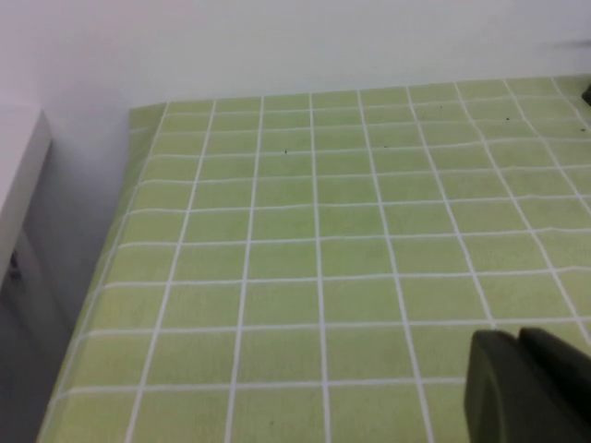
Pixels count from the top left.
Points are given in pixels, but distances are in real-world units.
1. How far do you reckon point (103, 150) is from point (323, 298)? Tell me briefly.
Straight-line distance, point (103, 150) to point (323, 298): 292mm.
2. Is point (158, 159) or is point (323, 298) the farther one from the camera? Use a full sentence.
Between point (158, 159) and point (323, 298), the more distant from the lens is point (158, 159).
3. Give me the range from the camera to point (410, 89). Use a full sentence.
The depth at point (410, 89) is 487mm.
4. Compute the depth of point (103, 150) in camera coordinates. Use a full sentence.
The z-distance from the camera to point (103, 150) is 507mm.
